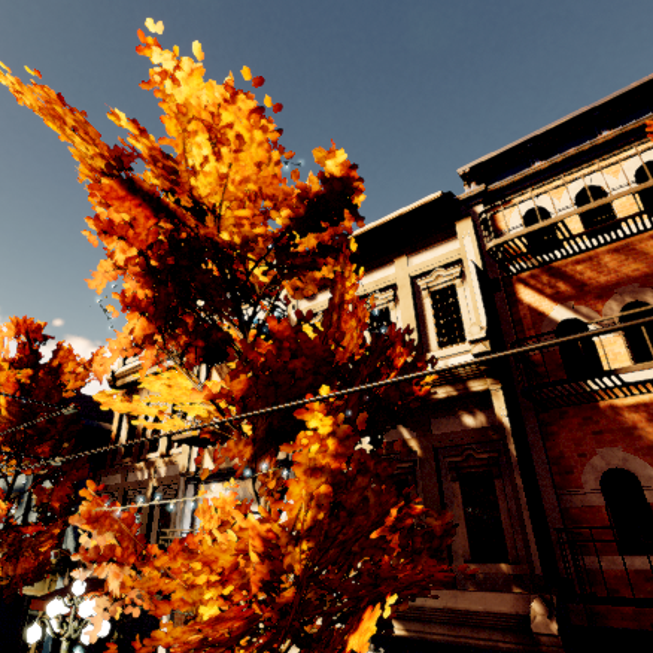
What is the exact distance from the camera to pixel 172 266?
6.38 metres

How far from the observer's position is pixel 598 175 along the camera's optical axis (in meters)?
9.42

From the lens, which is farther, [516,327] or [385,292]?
[385,292]

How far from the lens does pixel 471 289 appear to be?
9.81 m

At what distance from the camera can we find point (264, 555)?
16.9 ft

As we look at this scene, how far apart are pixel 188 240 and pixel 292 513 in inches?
150

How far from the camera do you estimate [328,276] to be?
272 inches

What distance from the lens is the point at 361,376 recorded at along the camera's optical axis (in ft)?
21.6

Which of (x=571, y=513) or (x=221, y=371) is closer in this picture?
(x=571, y=513)

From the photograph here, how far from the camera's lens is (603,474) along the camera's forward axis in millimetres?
8054

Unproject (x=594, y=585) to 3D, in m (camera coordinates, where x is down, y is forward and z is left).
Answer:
(3.65, 7.70, -3.77)

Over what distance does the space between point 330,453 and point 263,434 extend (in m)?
1.32

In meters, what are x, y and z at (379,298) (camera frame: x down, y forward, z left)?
(-0.71, 11.45, -1.19)

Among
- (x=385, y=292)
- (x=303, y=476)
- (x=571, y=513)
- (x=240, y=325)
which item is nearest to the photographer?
(x=303, y=476)

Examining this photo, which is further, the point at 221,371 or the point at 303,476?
the point at 221,371

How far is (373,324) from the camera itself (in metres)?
11.5

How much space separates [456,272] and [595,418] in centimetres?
369

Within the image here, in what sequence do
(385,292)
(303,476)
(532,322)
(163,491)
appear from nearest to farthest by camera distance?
(303,476)
(532,322)
(385,292)
(163,491)

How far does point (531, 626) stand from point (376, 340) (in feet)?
14.3

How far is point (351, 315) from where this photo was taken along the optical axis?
23.5 feet

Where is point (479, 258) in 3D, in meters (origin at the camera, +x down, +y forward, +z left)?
(-1.42, 9.92, -3.03)

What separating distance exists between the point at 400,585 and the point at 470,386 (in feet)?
15.4

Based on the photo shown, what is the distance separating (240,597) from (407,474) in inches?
234
